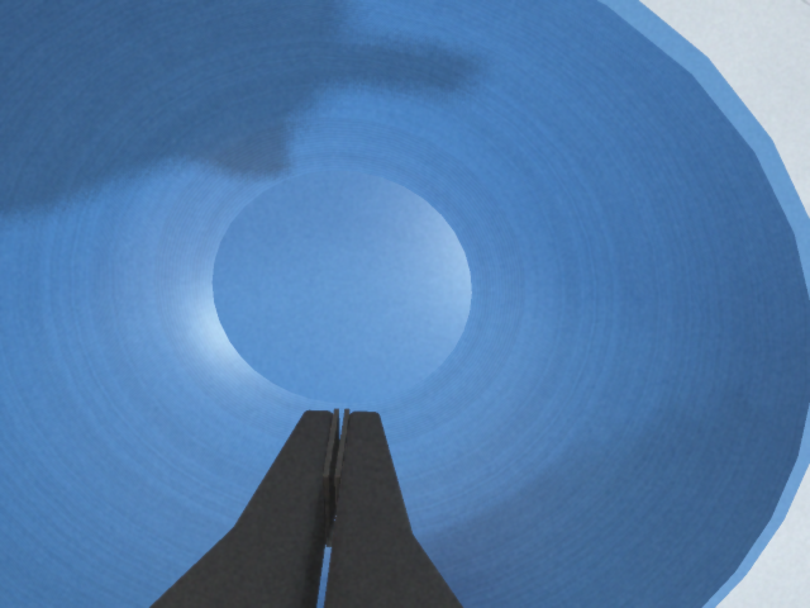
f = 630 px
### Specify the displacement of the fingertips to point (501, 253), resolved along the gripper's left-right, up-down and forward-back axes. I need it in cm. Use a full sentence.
Your fingertips get to point (501, 253) if you move the hand 4.0 centimeters to the right, 0.4 centimeters up and 8.2 centimeters forward.

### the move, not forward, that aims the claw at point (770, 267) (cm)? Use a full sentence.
The in-plane displacement between the gripper axis and point (770, 267) amounts to 8.0 centimeters to the right and 2.9 centimeters up.

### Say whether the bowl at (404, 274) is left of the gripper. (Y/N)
N

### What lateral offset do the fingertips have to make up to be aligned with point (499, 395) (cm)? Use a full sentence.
Centering the tool tip on point (499, 395) calls for a sideways translation of 4.2 centimeters to the right.

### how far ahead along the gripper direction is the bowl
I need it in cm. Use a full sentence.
Measured along the approach axis, the fingertips are short of the bowl by 8.4 centimeters.

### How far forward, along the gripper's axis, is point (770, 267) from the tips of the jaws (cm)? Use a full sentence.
Depth-wise, along the approach, point (770, 267) lies in front of the fingers by 1.5 centimeters.

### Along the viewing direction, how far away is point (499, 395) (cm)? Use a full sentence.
Relative to the camera, point (499, 395) sits at a depth of 20.5 centimeters.

